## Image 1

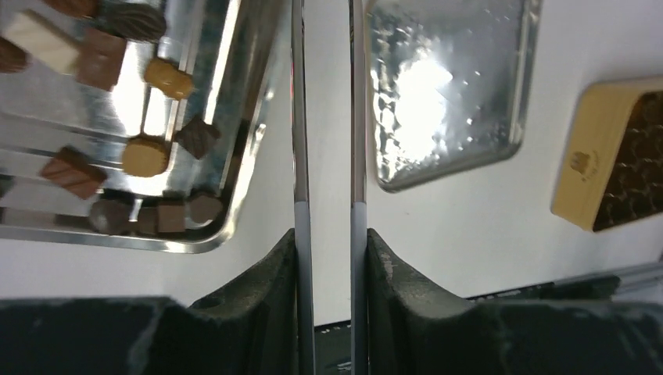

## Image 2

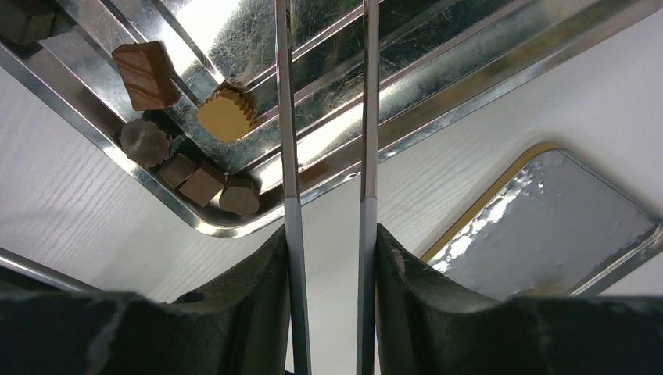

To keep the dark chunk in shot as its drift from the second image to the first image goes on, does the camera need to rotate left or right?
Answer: left
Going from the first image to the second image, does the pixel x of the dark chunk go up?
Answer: yes
